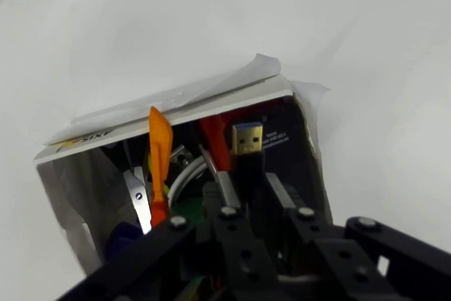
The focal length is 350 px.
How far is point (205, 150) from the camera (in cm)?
27.7
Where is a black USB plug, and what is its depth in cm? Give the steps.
Position in the image: (247, 142)
Opposite edges: (247, 123), (247, 198)
Apparent size = 198 - 123 = 75 px
Physical size ≈ 3.5 cm
Distance = focal length × physical size / apparent size = 350 × 3.5 / 75 = 16.3 cm
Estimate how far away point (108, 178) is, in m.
0.336
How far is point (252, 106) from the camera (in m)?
0.219
